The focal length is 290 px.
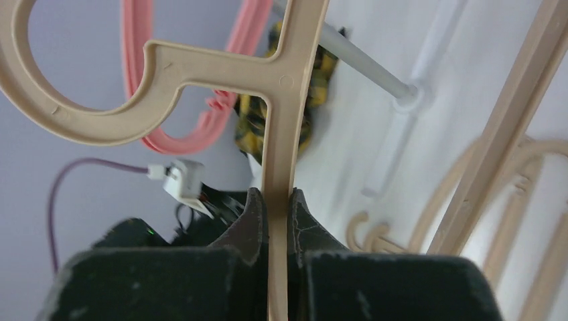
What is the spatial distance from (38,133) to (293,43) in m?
0.651

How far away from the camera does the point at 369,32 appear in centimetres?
58.1

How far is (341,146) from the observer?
0.582 m

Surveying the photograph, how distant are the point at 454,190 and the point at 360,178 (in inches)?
6.37

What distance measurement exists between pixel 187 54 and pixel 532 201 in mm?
414

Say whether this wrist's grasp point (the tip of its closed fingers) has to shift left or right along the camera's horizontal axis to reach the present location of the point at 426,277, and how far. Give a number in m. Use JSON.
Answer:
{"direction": "right", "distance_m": 0.018}

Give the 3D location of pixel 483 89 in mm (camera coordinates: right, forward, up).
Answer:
(285, 406, 101)

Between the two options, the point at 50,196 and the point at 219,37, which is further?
the point at 219,37

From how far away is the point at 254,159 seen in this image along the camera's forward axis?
2.361ft

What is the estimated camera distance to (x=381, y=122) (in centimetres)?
52.3

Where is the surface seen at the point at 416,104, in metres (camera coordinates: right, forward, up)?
(0.210, 0.451, 0.089)

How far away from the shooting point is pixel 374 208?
499mm

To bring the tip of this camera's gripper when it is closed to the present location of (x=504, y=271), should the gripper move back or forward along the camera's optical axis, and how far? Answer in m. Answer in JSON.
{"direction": "forward", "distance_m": 0.198}

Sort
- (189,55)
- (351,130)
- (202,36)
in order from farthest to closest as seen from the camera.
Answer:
(202,36), (351,130), (189,55)

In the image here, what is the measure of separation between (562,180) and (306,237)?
1.292 feet

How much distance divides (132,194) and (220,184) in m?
0.225

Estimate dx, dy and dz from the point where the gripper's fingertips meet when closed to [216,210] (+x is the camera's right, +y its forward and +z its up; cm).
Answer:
(-8.0, 20.6, -4.3)

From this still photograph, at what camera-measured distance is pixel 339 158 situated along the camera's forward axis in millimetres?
580

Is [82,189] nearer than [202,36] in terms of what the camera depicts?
Yes

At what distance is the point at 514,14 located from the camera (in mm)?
397

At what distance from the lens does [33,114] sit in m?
0.121

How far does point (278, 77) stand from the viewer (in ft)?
0.385

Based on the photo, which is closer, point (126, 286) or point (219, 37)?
point (126, 286)

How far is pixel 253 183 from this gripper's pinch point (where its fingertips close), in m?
0.714

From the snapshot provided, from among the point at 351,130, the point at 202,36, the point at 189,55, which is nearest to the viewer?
the point at 189,55

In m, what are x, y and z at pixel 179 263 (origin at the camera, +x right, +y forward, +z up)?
(-0.012, 0.034, -0.012)

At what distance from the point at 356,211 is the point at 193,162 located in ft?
1.030
